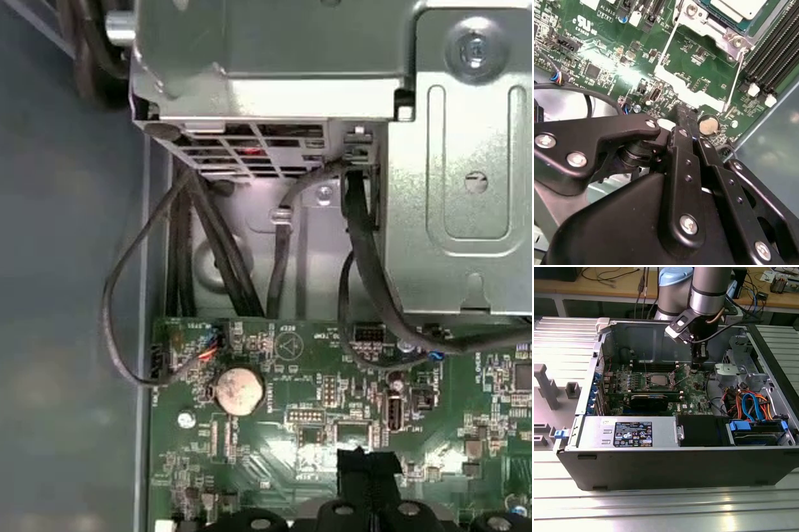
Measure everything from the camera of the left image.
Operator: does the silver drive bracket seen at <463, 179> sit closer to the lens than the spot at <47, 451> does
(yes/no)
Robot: Yes
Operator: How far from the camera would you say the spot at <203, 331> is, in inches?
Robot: It's roughly 8.9in from the lens.
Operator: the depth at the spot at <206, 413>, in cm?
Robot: It's 22.4cm away.
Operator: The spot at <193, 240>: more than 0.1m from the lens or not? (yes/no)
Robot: Yes
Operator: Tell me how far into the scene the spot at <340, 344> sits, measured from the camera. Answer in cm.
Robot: Roughly 21.6cm.
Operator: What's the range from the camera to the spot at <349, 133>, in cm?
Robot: The spot at <349, 133> sits about 15.1cm away.
